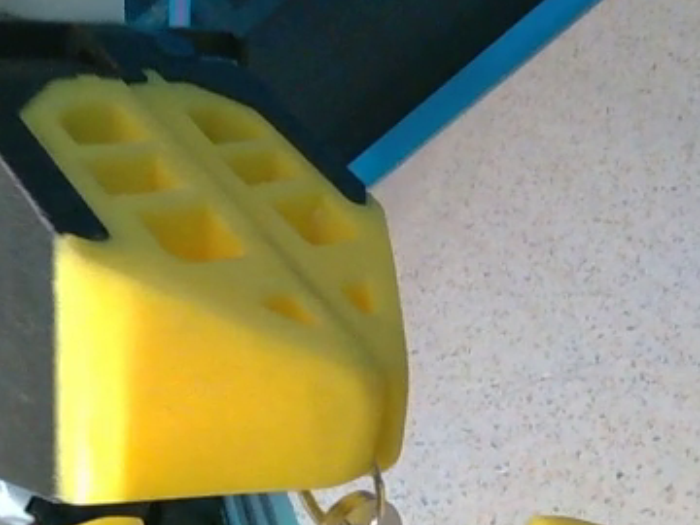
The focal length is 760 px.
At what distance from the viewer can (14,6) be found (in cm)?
12.6

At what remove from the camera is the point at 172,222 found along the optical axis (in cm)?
8.9

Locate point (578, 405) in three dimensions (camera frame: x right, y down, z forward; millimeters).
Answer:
(138, 86, 464)

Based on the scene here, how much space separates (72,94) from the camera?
101 mm

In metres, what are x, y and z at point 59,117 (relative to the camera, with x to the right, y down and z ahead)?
(-0.037, -0.018, 0.095)

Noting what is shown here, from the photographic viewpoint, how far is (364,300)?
0.09m

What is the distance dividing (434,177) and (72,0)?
572 mm

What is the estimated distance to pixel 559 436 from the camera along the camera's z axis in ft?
1.51

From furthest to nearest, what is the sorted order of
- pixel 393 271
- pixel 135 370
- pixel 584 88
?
1. pixel 584 88
2. pixel 393 271
3. pixel 135 370

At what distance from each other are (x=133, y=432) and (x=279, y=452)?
1.6cm

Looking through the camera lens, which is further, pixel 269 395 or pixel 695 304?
pixel 695 304

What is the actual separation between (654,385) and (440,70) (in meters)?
0.45

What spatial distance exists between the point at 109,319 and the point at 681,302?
0.45 meters

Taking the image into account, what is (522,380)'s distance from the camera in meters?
0.50

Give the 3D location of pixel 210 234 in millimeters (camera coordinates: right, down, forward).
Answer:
(-17, -3, 92)

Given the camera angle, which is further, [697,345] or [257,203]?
[697,345]

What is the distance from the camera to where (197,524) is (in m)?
0.53

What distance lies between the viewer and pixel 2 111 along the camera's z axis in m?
0.09

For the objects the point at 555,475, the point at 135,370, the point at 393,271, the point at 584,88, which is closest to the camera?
the point at 135,370

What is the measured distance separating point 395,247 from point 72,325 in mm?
583

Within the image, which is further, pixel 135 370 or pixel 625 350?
pixel 625 350

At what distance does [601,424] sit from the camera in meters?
0.45

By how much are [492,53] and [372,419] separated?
75.4 centimetres
